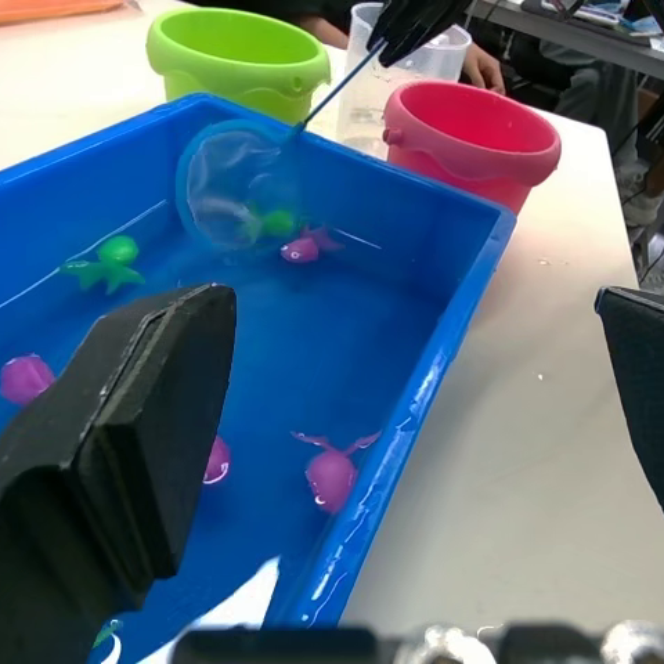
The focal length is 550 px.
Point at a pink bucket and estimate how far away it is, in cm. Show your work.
Position in the image: (489, 159)
Edges: (386, 105), (551, 172)
Span in pixels = √((551 − 386)² + (172 − 105)²) = 178 px
Real span ≈ 10.6 cm
Distance from the camera = focal length × real span ÷ span in pixels = 550 × 10.6 ÷ 178 = 32.8 cm
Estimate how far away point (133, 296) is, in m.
0.265
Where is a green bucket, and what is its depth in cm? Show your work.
Position in the image: (215, 65)
Edges: (147, 43), (328, 79)
Span in pixels = √((328 − 147)² + (79 − 43)²) = 185 px
Real span ≈ 10.9 cm
Distance from the camera = focal length × real span ÷ span in pixels = 550 × 10.9 ÷ 185 = 32.4 cm
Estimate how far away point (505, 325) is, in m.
0.345
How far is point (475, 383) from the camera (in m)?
0.297
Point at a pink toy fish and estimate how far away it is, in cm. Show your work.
Position in the image: (307, 248)
Edges: (283, 255), (328, 235)
Span in pixels = √((328 − 283)² + (255 − 235)²) = 49 px
Real span ≈ 2.9 cm
Distance from the camera = focal length × real span ÷ span in pixels = 550 × 2.9 ÷ 49 = 32.6 cm
